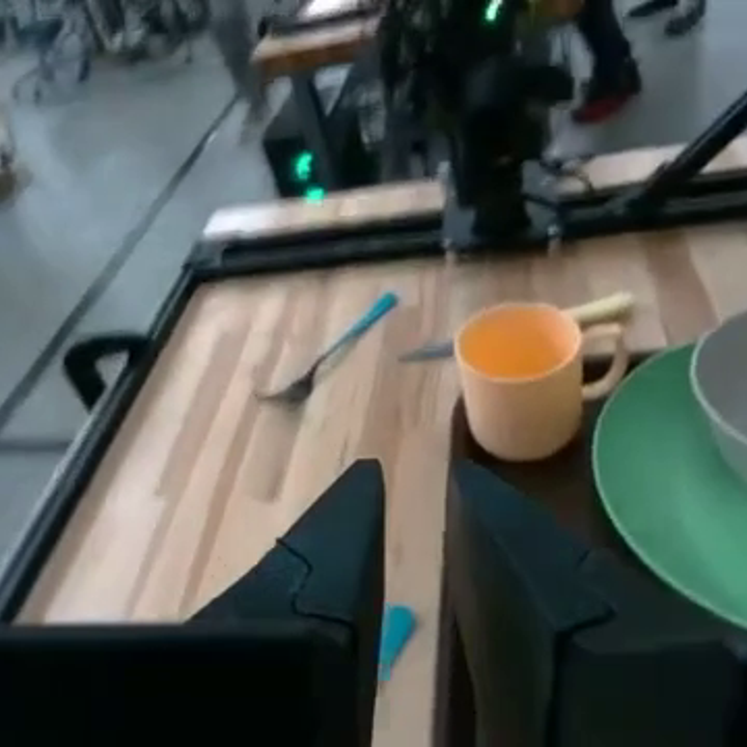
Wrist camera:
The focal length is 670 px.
Which half of the photo, left or right, would you crop off to keep the orange cup?

Left.

From the viewpoint of someone looking back toward the camera, is the orange cup on their right or left?

Left.

